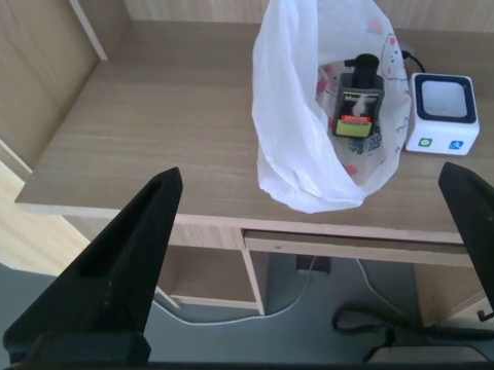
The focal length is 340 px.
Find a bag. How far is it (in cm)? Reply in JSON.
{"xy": [322, 170], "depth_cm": 37.1}
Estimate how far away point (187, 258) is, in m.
1.067
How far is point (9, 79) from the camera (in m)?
0.504
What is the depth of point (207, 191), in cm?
49.0
